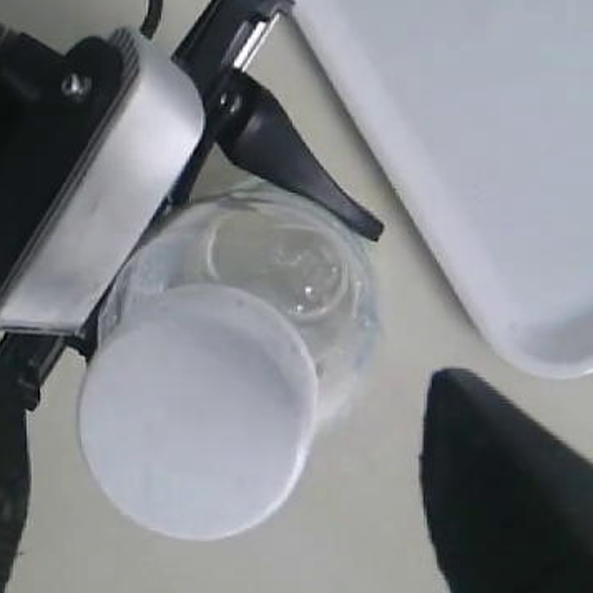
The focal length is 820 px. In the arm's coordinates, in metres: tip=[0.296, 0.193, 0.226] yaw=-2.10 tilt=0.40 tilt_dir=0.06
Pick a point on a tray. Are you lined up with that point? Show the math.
Tray: pixel (522, 53)
Where the gripper would land: (244, 411)
Error right in the picture ≈ 0.073 m
Error up in the picture ≈ 0.094 m
Picture right, in the arm's axes = (cos(yaw), sin(yaw)) = (cos(-2.10), sin(-2.10)) = (-0.505, -0.863)
Picture up, in the arm's axes = (-sin(yaw), cos(yaw)) = (0.863, -0.505)
Move = error right × picture right + error up × picture up = 0.073 × (-0.505, -0.863) + 0.094 × (0.863, -0.505) = (0.044, -0.110) m
Goal = tip + move = (0.296, 0.193) + (0.044, -0.110) = (0.340, 0.083) m
Length of the move = √(0.044² + (-0.110)²) = 0.118 m
Lined up (within 0.02 m)? 0.118 ≥ 0.02, so no
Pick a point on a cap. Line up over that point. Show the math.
Cap: pixel (195, 411)
Where the gripper would land: (244, 411)
Error right in the picture ≈ -0.008 m
Error up in the picture ≈ 0.000 m
Picture right, in the arm's axes = (cos(yaw), sin(yaw)) = (cos(-2.10), sin(-2.10)) = (-0.505, -0.863)
Picture up, in the arm's axes = (-sin(yaw), cos(yaw)) = (0.863, -0.505)
Move = error right × picture right + error up × picture up = -0.008 × (-0.505, -0.863) + 0.000 × (0.863, -0.505) = (0.004, 0.007) m
Goal = tip + move = (0.296, 0.193) + (0.004, 0.007) = (0.300, 0.200) m
Length of the move = √(0.004² + 0.007²) = 0.008 m
Lined up before moving (within 0.02 m)? 0.008 < 0.02, so yes
